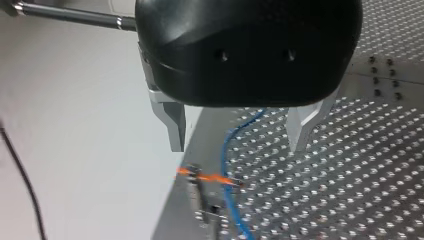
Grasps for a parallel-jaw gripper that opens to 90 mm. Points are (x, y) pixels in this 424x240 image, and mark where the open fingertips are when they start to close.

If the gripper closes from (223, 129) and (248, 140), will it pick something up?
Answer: Yes

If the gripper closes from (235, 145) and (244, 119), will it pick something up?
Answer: No

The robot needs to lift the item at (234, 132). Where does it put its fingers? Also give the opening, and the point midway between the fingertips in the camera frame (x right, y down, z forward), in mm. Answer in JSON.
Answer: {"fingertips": [[227, 129], [246, 138]], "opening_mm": 29, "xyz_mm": [29, 6, 414]}

